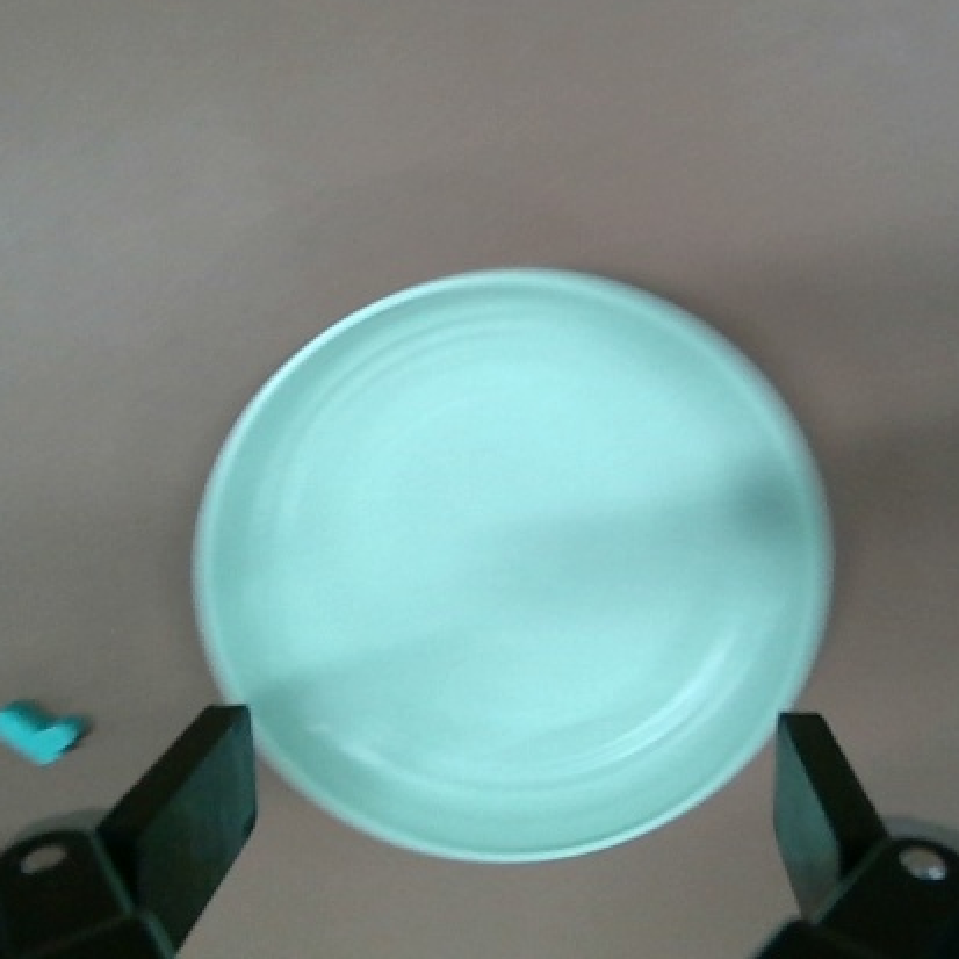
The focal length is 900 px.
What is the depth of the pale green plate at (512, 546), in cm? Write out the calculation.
Actual size ~ 19.8 cm
Edges: (370, 307), (658, 825)
Size in pixels = sqrt((658 - 370)**2 + (825 - 307)**2) = 593 px
Distance = focal length * actual size / size in pixels = 900 * 19.8 / 593 = 30.1 cm
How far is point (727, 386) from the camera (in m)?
0.28
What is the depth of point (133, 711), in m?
0.32
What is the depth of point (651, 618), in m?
0.31
